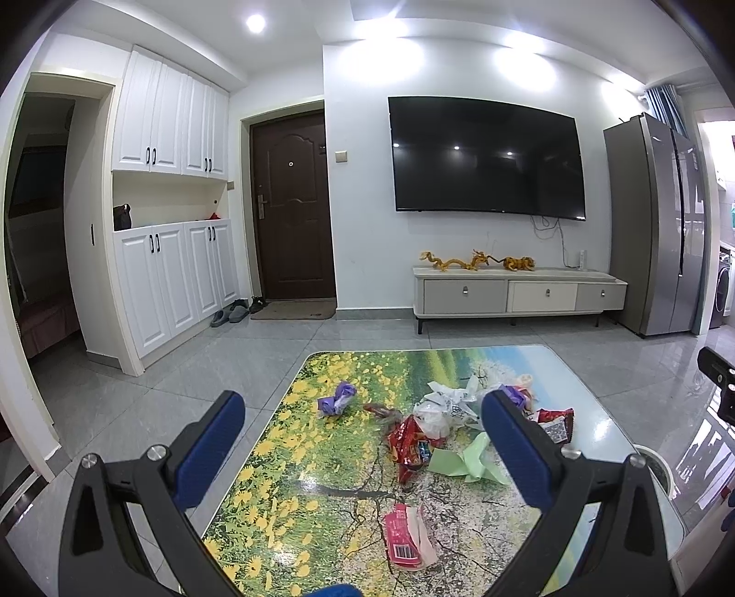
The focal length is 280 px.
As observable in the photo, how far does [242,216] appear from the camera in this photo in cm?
252.3

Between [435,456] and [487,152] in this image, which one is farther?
[487,152]

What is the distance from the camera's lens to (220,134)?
7.024ft

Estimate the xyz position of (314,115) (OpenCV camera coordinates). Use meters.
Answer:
(-0.489, -1.925, 2.306)

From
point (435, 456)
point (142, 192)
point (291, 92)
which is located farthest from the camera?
point (291, 92)

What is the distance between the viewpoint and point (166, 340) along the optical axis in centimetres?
170.5

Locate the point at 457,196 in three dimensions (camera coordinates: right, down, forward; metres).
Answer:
(0.655, -0.790, 1.789)

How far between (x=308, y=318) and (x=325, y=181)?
132.3 cm

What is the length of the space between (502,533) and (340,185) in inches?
83.28

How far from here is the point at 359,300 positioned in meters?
2.211

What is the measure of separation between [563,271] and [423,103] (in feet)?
5.404

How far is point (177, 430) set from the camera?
978mm

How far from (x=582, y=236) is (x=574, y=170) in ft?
1.814

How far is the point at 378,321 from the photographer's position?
2150mm

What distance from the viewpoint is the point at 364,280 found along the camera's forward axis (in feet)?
7.063

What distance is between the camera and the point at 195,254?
2048 millimetres

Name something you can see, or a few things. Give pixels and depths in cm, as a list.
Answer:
- red snack bag [410, 443]: 31.6 cm
- pink wrapper [404, 535]: 21.1 cm
- low table [285, 459]: 34.4 cm
- purple wrapper [338, 398]: 44.2 cm
- brown door [294, 207]: 264.3 cm

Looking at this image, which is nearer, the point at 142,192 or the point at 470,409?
the point at 470,409
